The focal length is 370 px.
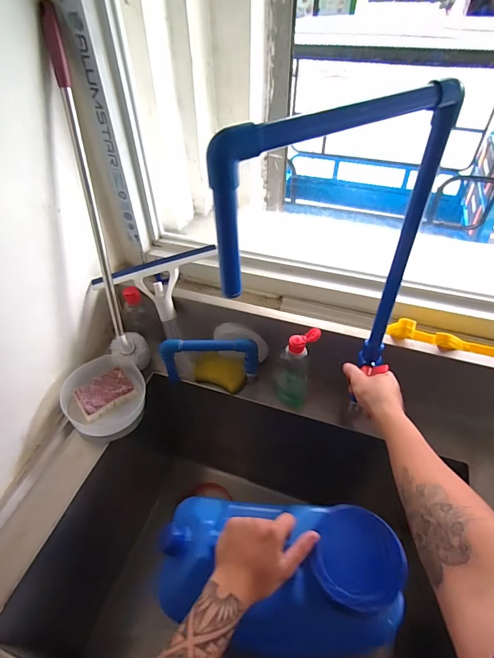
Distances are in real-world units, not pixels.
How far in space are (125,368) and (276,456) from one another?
517 millimetres

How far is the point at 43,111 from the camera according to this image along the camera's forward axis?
21.22 inches

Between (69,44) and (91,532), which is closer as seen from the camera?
(69,44)

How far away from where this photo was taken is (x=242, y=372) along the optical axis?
2.423ft

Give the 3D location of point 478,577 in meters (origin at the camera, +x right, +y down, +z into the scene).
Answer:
(0.184, 0.199, 0.303)

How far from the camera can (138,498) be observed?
2.958 feet

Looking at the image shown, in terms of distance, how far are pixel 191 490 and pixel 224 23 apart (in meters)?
1.059

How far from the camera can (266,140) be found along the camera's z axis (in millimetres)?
280

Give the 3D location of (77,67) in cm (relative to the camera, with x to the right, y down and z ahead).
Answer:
(-25.2, -38.9, 55.1)

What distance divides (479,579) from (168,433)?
0.770 m

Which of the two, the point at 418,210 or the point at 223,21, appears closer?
the point at 418,210

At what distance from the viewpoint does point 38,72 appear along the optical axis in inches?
20.36

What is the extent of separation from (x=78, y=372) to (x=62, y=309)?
11.6cm

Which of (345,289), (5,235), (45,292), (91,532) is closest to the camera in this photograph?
(5,235)

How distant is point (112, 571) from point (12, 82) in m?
0.933

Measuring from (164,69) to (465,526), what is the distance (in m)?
0.887

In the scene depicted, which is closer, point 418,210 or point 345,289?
point 418,210

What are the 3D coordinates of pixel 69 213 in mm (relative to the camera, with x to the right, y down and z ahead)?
(-301, -195, 627)

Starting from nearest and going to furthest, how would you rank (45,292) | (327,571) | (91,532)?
(327,571) < (45,292) < (91,532)

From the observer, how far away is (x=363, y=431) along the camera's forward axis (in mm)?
722

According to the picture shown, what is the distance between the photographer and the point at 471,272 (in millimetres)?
1016

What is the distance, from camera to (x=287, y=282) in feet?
2.423

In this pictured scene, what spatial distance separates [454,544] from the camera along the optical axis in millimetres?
333
